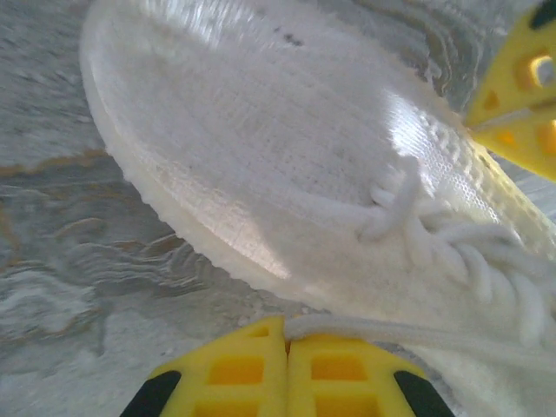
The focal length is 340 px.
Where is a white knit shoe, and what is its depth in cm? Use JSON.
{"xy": [290, 149], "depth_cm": 9.9}
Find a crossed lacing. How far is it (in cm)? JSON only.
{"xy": [467, 248], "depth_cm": 9.2}
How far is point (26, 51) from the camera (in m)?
0.107
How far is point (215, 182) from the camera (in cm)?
9.2
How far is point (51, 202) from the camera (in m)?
0.110
